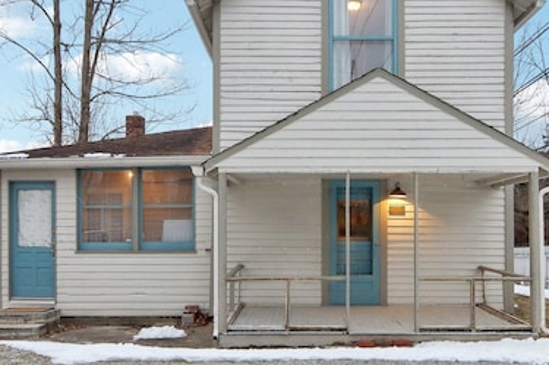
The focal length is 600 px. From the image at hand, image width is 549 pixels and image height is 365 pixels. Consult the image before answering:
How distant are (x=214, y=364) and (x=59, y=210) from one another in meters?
4.61

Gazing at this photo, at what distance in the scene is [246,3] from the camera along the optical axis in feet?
32.3

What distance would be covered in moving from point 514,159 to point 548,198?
19890 mm

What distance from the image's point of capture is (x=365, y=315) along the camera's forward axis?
361 inches

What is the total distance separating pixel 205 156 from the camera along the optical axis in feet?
32.9

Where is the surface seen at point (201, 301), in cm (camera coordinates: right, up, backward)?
(-125, -200, -1034)

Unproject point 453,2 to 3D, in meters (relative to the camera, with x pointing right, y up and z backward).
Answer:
(3.00, 3.03, -9.91)

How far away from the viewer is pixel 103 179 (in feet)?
34.5

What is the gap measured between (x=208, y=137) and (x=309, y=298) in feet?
12.5

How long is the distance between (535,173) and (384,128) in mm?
2087

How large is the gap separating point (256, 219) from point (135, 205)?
2.16 metres

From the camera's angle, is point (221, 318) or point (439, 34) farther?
point (439, 34)

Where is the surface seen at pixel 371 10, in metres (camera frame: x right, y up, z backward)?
(1.64, 2.92, -10.02)

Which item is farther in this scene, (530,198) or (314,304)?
(314,304)

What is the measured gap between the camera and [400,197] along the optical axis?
379 inches

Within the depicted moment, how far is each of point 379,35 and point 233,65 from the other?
99.3 inches

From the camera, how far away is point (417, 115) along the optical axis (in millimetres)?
7994

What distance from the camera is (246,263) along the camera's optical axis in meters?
10.00

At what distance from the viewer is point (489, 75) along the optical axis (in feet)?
32.6

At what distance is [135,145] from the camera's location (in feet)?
36.4

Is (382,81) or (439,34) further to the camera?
(439,34)
